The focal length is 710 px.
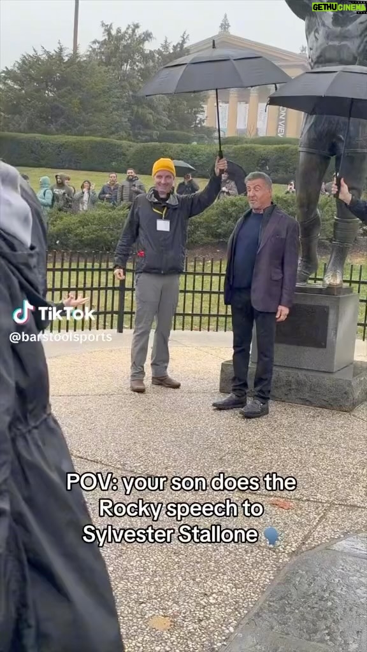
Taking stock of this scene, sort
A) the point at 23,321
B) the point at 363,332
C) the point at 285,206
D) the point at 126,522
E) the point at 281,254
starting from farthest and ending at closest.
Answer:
1. the point at 285,206
2. the point at 363,332
3. the point at 281,254
4. the point at 126,522
5. the point at 23,321

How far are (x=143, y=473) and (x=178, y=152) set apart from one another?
28.8 m

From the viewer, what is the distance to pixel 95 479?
12.6ft

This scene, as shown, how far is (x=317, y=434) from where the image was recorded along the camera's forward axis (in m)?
5.22

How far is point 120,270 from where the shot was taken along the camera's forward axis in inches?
250

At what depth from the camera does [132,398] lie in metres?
5.94

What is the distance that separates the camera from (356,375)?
6.11 m

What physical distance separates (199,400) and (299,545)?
8.66 ft

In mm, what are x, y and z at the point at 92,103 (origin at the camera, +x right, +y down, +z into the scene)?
(-5021, -12314, 39031)

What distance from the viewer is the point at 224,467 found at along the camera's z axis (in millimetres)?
4426

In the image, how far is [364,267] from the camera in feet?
57.9

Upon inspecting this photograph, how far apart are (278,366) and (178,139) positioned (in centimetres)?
3875

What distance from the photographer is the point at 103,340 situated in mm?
8680

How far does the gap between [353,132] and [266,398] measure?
239 centimetres

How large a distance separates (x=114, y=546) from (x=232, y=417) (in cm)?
236

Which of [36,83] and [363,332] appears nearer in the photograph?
[363,332]

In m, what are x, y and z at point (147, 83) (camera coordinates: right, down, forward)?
(-0.32, -2.16, 6.30)

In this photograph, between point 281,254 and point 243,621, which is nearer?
point 243,621

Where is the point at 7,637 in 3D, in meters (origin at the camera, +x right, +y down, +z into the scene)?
(-0.32, 0.56, 1.28)

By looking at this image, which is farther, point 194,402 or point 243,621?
point 194,402

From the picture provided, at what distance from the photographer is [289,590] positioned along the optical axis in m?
2.93

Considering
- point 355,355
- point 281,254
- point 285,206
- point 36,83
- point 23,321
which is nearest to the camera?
point 23,321

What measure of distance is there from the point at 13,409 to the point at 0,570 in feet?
0.93
